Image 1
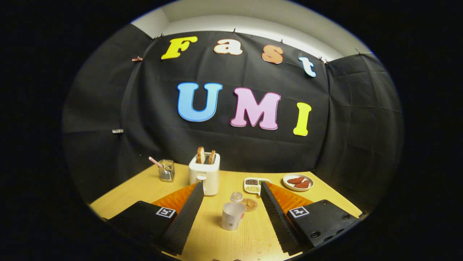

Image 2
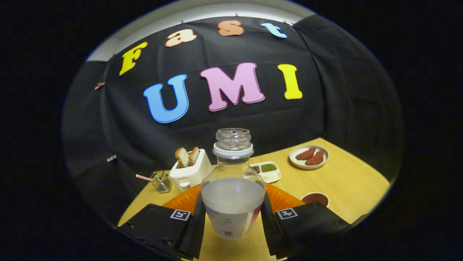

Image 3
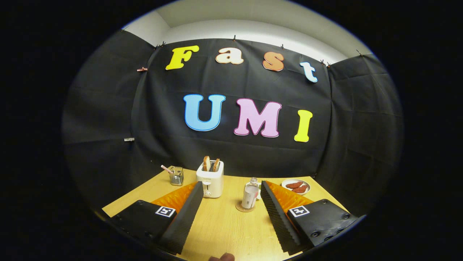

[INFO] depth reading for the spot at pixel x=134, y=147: 76.8 centimetres
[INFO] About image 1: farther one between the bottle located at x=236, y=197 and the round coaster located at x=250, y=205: The round coaster
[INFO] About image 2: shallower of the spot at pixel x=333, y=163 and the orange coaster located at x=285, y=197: The orange coaster located at x=285, y=197
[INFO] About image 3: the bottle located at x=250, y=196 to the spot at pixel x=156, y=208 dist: 41.6 centimetres
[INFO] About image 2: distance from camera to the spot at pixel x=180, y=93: 59.8 centimetres
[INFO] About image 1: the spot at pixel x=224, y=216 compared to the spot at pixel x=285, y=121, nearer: The spot at pixel x=224, y=216
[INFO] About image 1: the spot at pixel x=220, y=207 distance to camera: 35.1 centimetres
